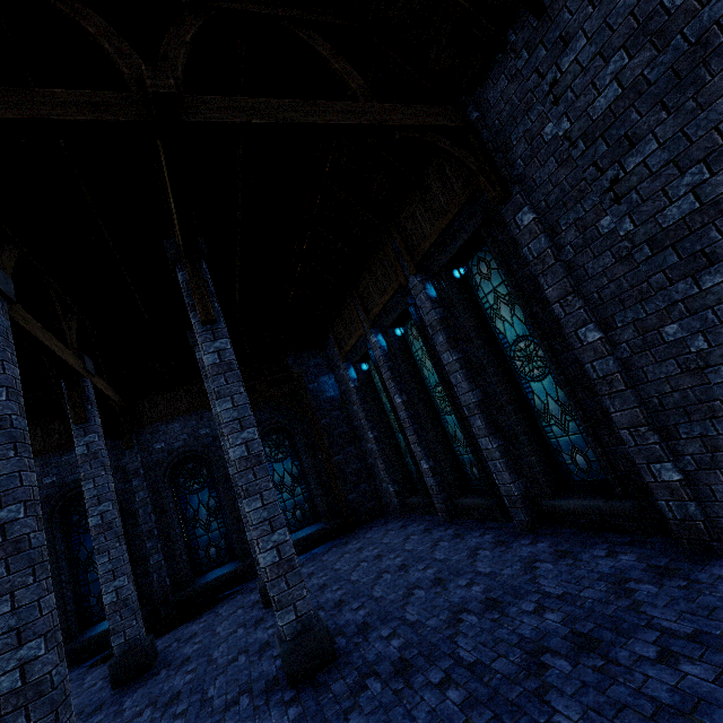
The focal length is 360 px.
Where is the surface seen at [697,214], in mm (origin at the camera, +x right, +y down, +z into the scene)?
(3450, -1513, 3711)

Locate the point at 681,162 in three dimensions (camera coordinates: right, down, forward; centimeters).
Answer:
(329, -205, 372)

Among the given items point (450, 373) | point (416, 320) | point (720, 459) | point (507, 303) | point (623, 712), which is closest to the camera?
point (623, 712)

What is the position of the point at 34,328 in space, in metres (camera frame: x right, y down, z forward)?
(-6.04, -0.62, 6.67)

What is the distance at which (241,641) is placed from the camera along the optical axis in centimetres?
717

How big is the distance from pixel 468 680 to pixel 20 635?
205 inches

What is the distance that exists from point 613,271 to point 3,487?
831 centimetres

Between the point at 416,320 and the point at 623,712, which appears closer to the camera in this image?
the point at 623,712

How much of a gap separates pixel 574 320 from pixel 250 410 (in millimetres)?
5145

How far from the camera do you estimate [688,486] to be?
14.5 feet

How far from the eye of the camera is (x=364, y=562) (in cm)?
907

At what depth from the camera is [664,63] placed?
12.0 ft

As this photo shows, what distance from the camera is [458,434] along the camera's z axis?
9102 millimetres

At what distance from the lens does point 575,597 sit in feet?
14.7

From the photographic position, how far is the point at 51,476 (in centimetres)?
1101

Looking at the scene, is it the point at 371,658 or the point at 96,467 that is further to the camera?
the point at 96,467

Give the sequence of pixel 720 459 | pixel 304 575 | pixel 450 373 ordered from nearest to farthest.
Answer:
1. pixel 720 459
2. pixel 450 373
3. pixel 304 575

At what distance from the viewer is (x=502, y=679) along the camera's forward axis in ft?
12.0

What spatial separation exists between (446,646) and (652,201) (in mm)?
5780

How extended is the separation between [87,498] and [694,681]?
1028 cm

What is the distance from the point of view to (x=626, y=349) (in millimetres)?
4648

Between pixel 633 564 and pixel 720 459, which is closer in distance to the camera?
pixel 720 459

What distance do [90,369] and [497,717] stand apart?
10.5 metres
